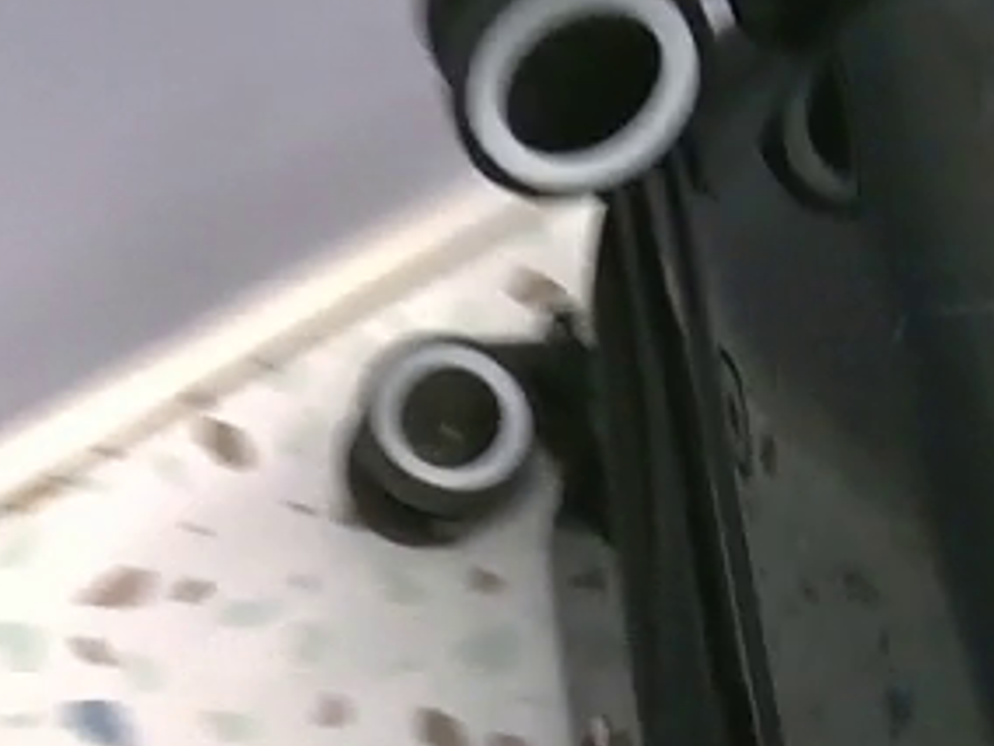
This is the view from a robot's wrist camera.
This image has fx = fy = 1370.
1. Which way would a fan aimed from the luggage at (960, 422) at the black wheel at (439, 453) push the air, right or left as seen by the camera?
left
2. Which way, rightward or leftward in the camera's view, must the black wheel be slid to knock into the luggage?
rightward
3. If depth is the z coordinate along the optical axis, pointing away from the lens, is the depth of the luggage higher than that of the black wheel?
no
